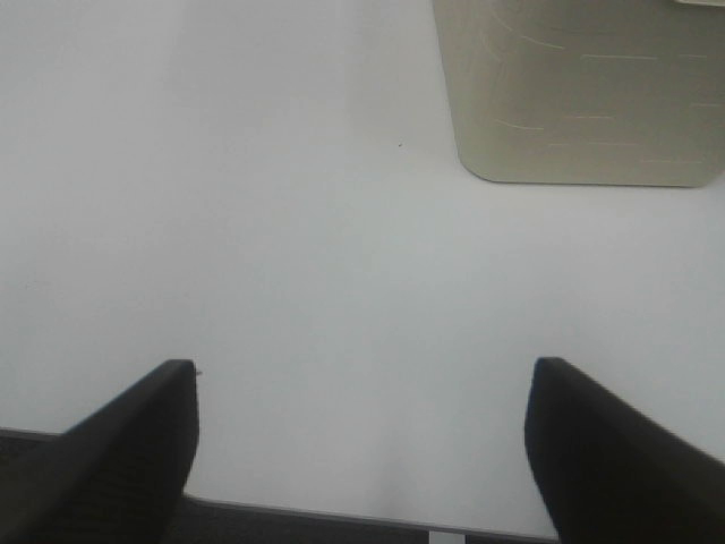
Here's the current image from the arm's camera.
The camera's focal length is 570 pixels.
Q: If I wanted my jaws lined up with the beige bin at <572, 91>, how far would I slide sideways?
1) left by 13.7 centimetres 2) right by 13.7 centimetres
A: 2
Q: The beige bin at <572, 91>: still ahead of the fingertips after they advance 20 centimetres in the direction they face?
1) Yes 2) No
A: 1
